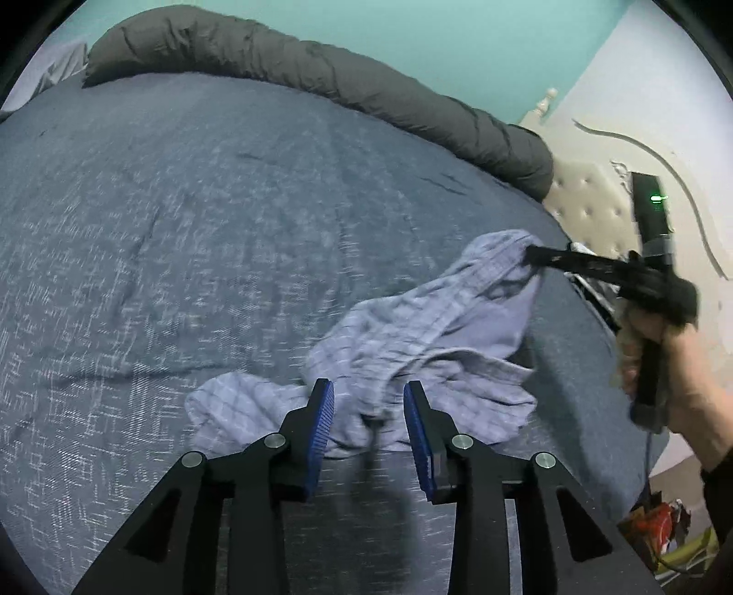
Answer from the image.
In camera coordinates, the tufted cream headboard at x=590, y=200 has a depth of 31 inches.
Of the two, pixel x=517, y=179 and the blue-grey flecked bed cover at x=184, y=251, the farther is pixel x=517, y=179.
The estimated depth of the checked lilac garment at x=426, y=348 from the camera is 8 inches.
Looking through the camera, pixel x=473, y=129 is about 31 inches away.
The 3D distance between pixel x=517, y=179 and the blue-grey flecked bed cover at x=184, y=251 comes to 44 inches.
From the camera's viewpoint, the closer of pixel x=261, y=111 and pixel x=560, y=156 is pixel x=261, y=111.
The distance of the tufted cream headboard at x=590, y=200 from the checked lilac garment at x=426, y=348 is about 44 inches.
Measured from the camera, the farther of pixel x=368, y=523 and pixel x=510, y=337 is pixel x=510, y=337.
